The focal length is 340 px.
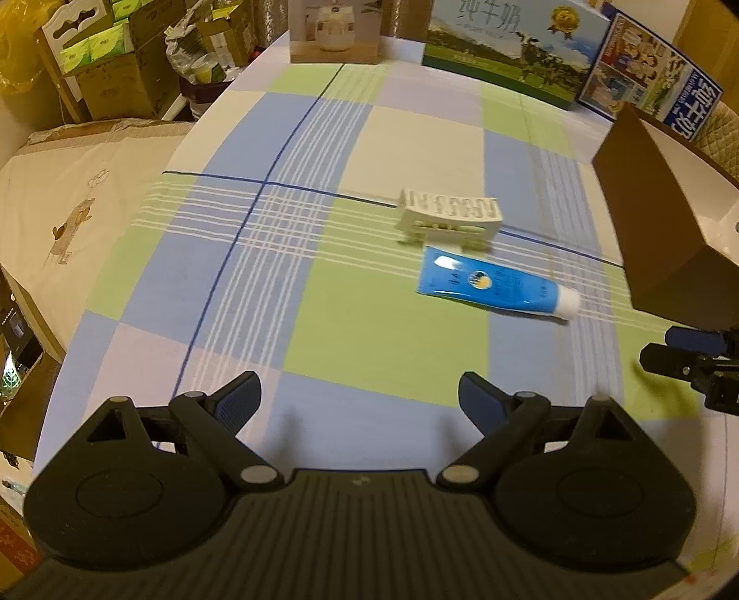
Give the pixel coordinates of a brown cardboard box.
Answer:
(665, 240)

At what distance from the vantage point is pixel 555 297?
0.820 feet

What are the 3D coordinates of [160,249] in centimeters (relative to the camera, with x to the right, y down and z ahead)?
(-18.1, -3.9, 27.1)

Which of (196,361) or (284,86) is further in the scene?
(284,86)

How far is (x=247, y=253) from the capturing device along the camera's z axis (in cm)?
27.7

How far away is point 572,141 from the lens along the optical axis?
413 mm

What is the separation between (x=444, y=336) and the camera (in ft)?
0.834

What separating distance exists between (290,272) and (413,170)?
6.73 inches

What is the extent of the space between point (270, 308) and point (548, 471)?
8.92 inches

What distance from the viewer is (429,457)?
8.23 inches

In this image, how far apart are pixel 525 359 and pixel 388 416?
0.392 feet

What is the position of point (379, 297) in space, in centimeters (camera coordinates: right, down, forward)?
(1.4, 0.3, 26.6)

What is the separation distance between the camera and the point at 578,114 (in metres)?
0.465

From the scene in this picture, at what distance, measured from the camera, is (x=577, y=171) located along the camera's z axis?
37.7 cm

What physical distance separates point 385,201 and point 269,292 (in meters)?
0.139

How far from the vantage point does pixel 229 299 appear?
254 millimetres

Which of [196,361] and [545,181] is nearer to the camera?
[196,361]

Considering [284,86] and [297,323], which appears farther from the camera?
[284,86]

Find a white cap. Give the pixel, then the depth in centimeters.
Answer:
(567, 303), 24.7 centimeters

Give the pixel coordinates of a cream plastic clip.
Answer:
(448,222)
